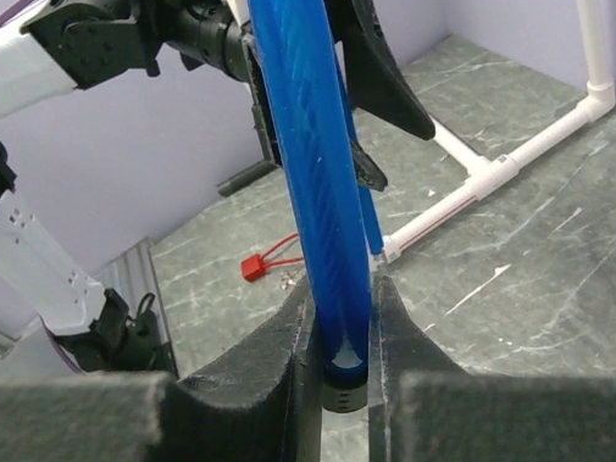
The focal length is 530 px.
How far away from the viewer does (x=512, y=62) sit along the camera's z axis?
0.848 meters

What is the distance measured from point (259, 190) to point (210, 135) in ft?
0.421

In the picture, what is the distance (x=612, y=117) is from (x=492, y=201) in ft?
0.667

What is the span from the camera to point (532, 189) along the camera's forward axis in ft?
2.167

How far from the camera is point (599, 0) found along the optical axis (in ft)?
1.905

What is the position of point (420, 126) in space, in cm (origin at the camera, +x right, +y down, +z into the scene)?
(7.9, -7.4, 36.5)

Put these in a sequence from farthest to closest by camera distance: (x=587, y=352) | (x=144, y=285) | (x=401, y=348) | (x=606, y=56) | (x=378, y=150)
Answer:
(x=144, y=285) → (x=378, y=150) → (x=606, y=56) → (x=587, y=352) → (x=401, y=348)

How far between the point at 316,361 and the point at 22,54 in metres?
0.392

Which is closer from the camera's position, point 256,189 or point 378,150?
point 378,150

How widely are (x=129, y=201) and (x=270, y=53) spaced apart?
932 mm

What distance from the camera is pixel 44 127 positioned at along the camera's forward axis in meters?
0.864

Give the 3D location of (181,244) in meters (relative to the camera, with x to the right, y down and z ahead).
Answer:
(-0.221, 0.023, 0.971)

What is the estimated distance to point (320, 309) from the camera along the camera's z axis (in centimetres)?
11.4

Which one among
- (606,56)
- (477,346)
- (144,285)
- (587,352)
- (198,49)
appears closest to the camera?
(198,49)

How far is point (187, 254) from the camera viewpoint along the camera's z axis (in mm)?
944

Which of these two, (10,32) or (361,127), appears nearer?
(10,32)

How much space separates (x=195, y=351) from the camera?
77.6cm

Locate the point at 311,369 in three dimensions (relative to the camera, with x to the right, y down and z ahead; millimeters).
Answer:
(1, 26, 101)

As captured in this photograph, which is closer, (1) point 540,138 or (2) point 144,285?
(1) point 540,138

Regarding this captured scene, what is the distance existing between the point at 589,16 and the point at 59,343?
76.5 centimetres

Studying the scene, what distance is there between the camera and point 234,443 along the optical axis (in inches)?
2.01

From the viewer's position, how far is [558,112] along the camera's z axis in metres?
0.726

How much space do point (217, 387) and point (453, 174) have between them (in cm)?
71.9
